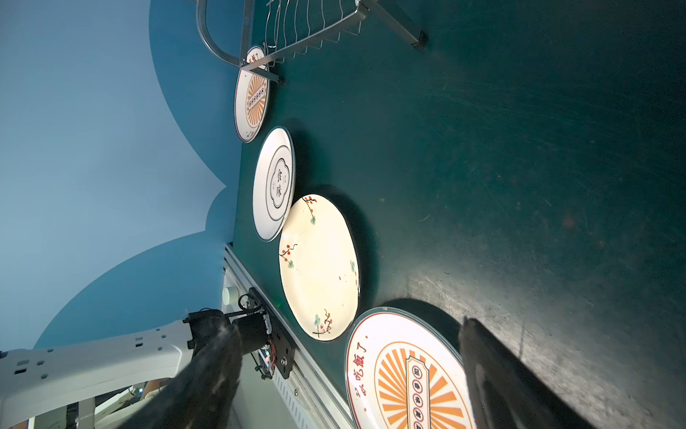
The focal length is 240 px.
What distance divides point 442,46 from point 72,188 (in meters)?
0.718

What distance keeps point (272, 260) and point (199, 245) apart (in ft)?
1.045

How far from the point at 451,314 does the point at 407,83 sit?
228mm

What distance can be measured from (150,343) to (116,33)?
0.558m

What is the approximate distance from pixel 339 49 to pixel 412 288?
322 millimetres

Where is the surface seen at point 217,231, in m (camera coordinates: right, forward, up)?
(-0.369, 0.718, -0.044)

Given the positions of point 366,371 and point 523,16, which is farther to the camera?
point 366,371

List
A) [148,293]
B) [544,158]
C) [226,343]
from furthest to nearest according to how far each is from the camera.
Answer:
[148,293], [544,158], [226,343]

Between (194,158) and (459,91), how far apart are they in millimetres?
639

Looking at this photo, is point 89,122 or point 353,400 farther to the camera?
point 89,122

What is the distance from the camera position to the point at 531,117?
182mm

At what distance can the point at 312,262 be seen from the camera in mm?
393

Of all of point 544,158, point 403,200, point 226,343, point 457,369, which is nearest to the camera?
point 226,343

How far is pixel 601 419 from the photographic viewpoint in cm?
16.5

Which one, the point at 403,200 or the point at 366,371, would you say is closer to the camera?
the point at 403,200

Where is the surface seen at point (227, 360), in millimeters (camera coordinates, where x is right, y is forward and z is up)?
(-40, 87, -46)

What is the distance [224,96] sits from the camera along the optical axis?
2.041 feet

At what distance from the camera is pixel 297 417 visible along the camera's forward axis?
443mm

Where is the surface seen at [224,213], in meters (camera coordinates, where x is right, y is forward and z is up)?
(-0.346, 0.714, 0.007)

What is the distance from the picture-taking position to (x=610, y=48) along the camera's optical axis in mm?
149

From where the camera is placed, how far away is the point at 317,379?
40.1 centimetres

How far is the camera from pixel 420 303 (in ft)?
0.853

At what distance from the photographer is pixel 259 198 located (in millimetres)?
519
